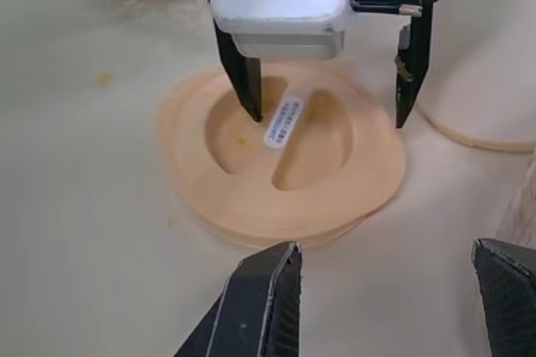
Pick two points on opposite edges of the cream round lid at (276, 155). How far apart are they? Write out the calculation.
Real size ≈ 13.1 cm
Edges: (167, 167), (402, 142)
Apparent size = √((402 - 167)² + (167 - 142)²) = 236 px
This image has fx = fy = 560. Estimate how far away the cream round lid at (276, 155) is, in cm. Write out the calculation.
Distance = focal length · real size / apparent size = 560 · 13.1 / 236 = 31.1 cm
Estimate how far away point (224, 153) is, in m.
0.302
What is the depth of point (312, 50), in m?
0.198
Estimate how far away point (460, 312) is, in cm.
28.0
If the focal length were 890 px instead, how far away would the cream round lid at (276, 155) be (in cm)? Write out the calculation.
Distance = focal length · real size / apparent size = 890 · 13.1 / 236 = 49.4 cm
